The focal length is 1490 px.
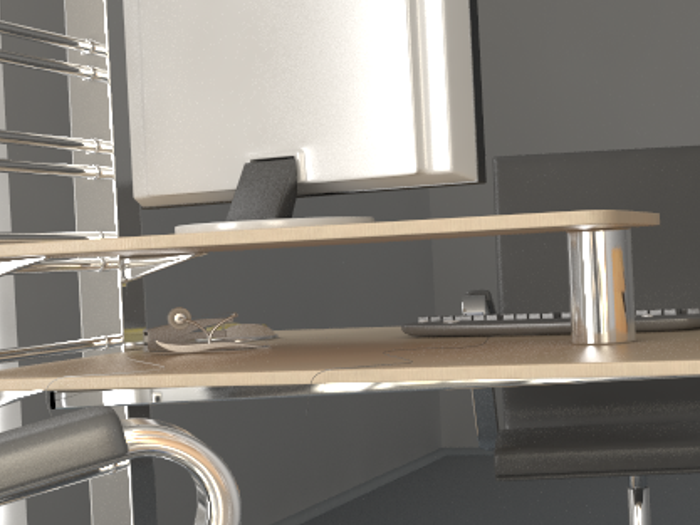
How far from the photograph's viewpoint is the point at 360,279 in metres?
5.58

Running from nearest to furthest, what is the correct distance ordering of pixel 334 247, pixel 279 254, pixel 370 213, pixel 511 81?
1. pixel 279 254
2. pixel 334 247
3. pixel 370 213
4. pixel 511 81

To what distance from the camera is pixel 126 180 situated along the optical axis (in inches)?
90.2

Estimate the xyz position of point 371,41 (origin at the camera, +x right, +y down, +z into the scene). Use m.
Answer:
(0.03, -0.26, 1.77)

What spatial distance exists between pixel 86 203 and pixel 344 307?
3.17 metres

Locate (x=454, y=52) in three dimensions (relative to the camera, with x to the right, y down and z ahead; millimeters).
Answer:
(122, -245, 1739)

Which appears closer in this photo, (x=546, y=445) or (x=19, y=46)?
(x=546, y=445)

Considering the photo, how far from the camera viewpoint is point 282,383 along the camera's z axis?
1646 millimetres

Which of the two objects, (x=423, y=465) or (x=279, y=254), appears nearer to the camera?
(x=279, y=254)

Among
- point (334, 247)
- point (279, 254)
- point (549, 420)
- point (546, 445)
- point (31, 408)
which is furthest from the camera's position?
point (334, 247)

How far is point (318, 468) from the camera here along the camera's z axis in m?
5.12

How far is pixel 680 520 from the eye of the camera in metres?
4.52

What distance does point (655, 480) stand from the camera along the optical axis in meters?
5.33

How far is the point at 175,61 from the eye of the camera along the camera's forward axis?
1.94 metres

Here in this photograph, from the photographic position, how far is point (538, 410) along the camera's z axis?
2881 mm

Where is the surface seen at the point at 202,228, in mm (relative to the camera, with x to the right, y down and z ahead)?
(-172, -39, 1760)

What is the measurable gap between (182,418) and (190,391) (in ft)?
8.20

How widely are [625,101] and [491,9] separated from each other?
27.7 inches

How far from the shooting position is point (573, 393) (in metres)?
2.86

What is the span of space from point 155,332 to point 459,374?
2.38ft

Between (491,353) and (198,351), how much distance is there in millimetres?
506

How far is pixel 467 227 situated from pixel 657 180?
1.44 metres

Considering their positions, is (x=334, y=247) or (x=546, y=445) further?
(x=334, y=247)
